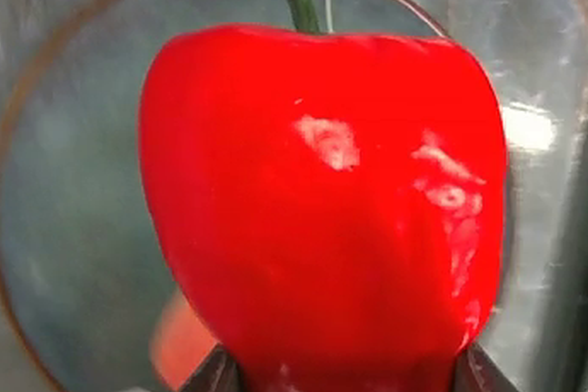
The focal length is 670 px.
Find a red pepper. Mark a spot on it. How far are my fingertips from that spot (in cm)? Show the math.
Where the fingertips would meet: pixel (354, 353), depth ≈ 14.9 cm
Red pepper: pixel (324, 172), depth ≈ 11.0 cm
Ahead = object depth − fingertip depth = 11.0 − 14.9 = -3.9 cm
Right of the fingertips ≈ -0.5 cm
Down from the fingertips ≈ -3.5 cm
Straight-line distance = √(ahead² + right² + down²) = √((-3.9)² + (-0.5)² + (-3.5)²) = 5.3 cm
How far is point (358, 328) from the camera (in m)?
0.125
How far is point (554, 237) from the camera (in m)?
0.334
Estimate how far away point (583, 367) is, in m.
0.355
